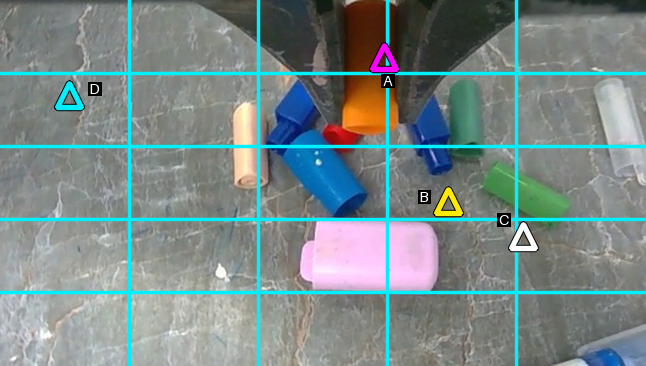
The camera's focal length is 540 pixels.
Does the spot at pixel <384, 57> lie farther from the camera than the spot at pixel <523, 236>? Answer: no
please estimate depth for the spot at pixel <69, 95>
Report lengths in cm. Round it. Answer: 22 cm
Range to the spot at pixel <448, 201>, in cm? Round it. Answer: 19 cm
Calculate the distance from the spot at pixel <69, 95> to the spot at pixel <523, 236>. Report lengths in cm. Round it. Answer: 18 cm
